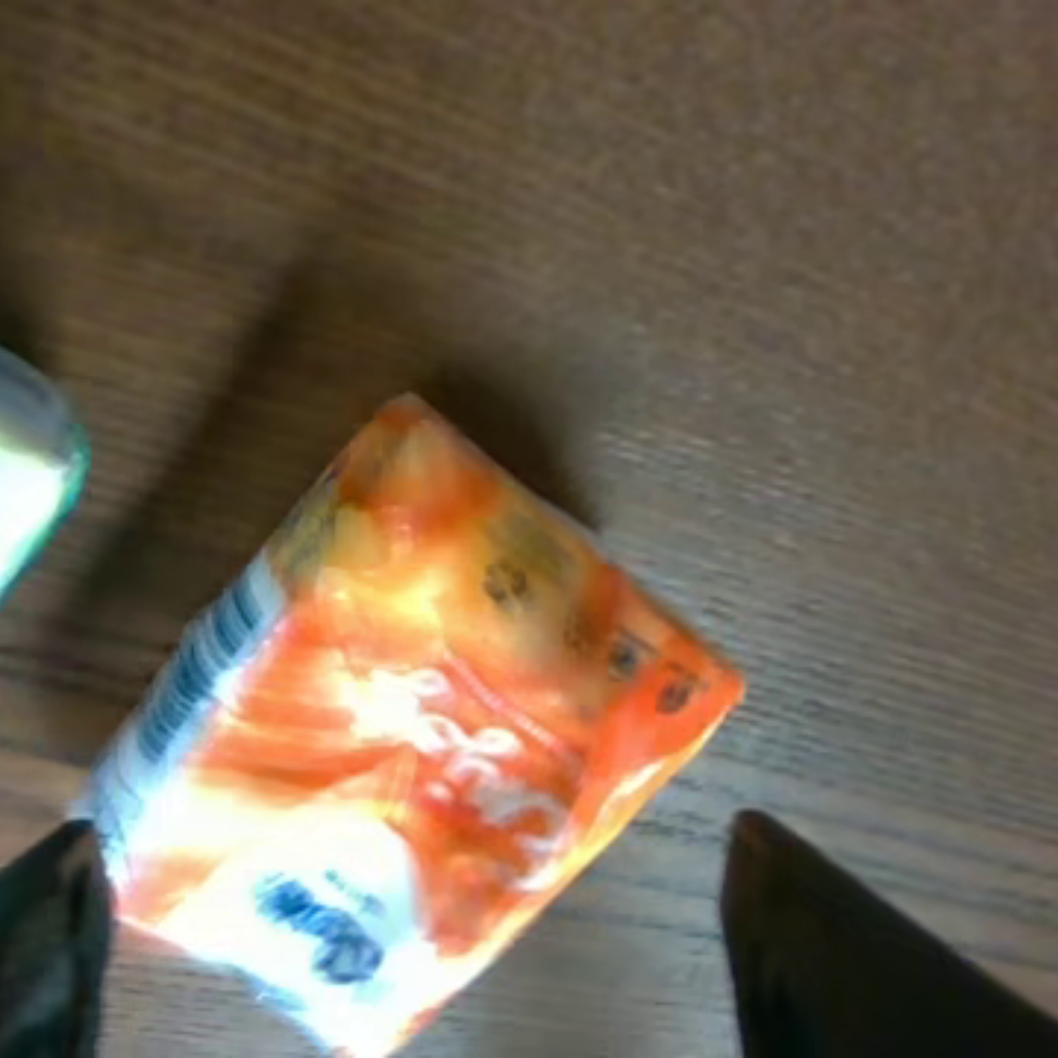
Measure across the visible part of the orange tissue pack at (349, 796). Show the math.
Actual span ≈ 6.9 cm
Opposite edges: (207, 959), (581, 532)
Span in pixels = √((581 − 207)² + (959 − 532)²) = 568 px
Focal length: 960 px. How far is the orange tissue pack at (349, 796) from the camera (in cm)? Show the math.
Distance = focal length × actual span / span in pixels = 960 × 6.9 / 568 = 11.7 cm
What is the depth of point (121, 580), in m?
0.126
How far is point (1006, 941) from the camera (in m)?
0.192
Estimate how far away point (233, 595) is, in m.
0.111
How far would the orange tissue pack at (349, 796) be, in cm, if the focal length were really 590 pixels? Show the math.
Distance = focal length × actual span / span in pixels = 590 × 6.9 / 568 = 7.2 cm
